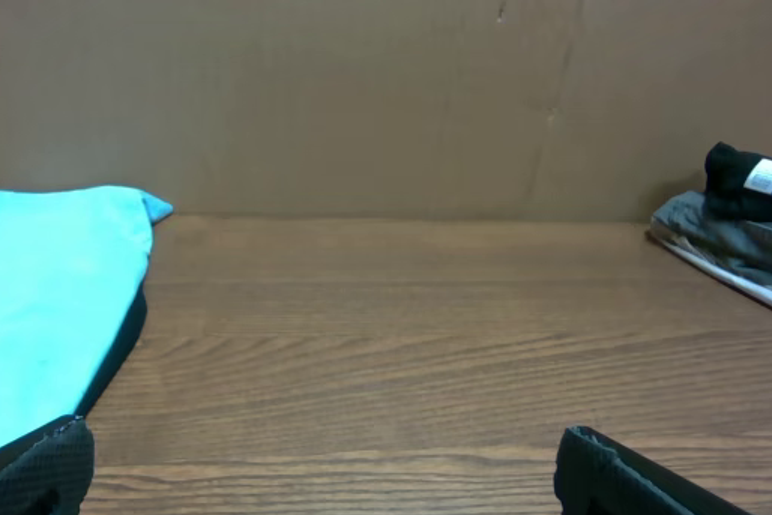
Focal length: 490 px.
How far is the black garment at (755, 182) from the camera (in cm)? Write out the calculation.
Physical size ≈ 7.0 cm
Edges: (753, 219), (758, 155)
Size in pixels = √((758 - 753)² + (219 - 155)²) = 64 px
Depth = focal length · physical size / size in pixels = 490 · 7.0 / 64 = 53.6 cm
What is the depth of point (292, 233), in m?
0.580
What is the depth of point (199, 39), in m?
0.518
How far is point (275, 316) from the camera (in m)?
0.431
